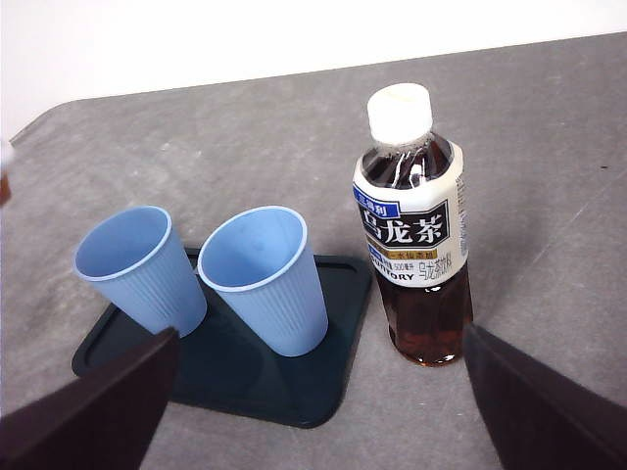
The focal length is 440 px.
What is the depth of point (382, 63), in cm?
70.7
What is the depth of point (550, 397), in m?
0.083
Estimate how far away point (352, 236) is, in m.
0.451
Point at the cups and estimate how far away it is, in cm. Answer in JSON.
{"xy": [142, 269], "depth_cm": 34.0}
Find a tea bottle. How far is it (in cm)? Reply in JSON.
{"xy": [411, 236], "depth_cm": 23.7}
